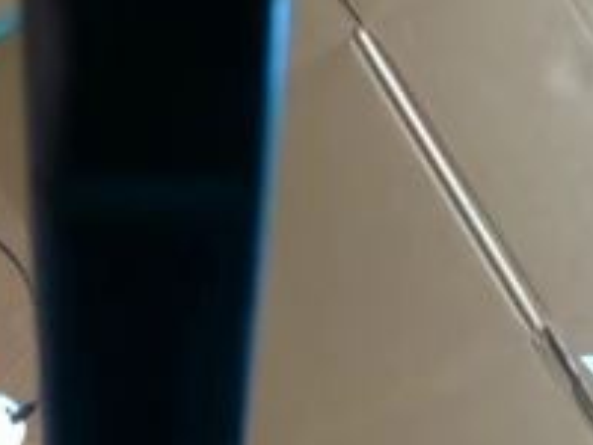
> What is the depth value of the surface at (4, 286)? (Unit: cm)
around 98 centimeters
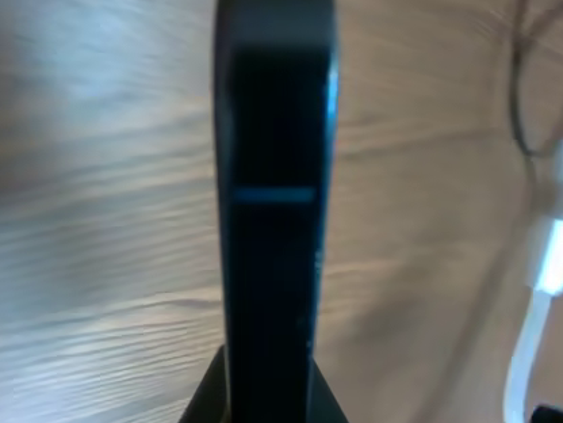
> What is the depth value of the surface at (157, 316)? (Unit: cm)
around 27 centimeters
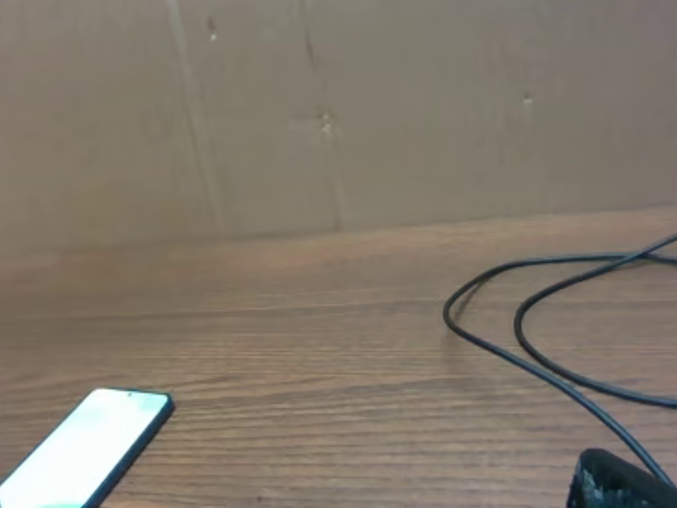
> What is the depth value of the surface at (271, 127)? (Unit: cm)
around 63 centimeters
